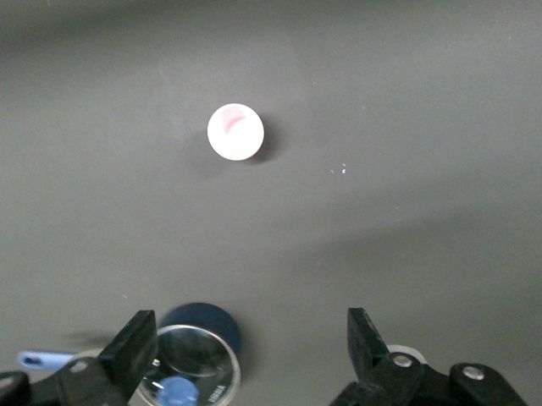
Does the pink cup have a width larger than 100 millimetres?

no

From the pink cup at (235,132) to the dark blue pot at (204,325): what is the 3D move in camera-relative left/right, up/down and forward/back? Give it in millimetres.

55 millimetres left, 300 millimetres down, 42 millimetres forward

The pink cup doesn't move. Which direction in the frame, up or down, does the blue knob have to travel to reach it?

up

